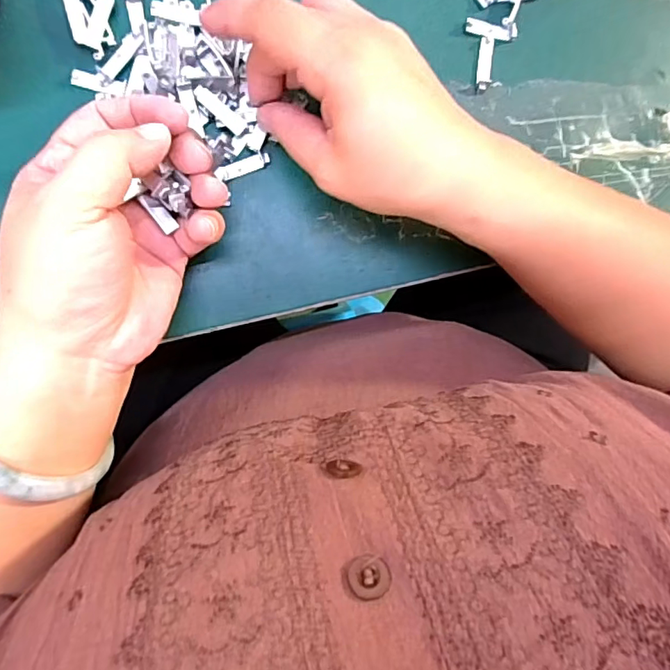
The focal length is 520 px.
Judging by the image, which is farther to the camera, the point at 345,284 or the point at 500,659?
the point at 345,284

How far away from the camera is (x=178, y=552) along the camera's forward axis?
6.70 inches

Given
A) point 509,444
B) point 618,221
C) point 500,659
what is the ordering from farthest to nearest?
point 618,221 > point 509,444 > point 500,659

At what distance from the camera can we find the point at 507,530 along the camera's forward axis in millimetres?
166

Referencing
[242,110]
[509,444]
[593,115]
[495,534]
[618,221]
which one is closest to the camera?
[495,534]

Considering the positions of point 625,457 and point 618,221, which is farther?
point 618,221

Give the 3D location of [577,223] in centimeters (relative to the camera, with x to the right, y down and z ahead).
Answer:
(10.0, -4.6, 20.9)

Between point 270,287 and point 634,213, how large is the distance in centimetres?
17.8

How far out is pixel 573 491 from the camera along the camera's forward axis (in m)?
0.170

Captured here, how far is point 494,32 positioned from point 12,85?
24.9cm

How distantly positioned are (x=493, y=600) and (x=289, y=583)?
5.9 cm

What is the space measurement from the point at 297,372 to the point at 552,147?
0.191 metres

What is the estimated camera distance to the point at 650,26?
0.939 feet

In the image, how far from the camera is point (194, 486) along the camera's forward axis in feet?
0.644

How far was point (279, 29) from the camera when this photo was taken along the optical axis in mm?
189

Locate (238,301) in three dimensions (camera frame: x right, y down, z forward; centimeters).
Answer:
(-5.0, -1.7, 26.5)

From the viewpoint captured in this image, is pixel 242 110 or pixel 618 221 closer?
pixel 618 221

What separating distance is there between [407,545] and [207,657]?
64 millimetres

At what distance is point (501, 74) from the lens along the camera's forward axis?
0.904 ft

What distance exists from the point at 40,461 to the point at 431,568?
150mm

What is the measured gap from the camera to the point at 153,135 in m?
0.195

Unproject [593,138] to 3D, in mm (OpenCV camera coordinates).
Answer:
(148, -112, 286)

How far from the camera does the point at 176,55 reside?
0.244 m
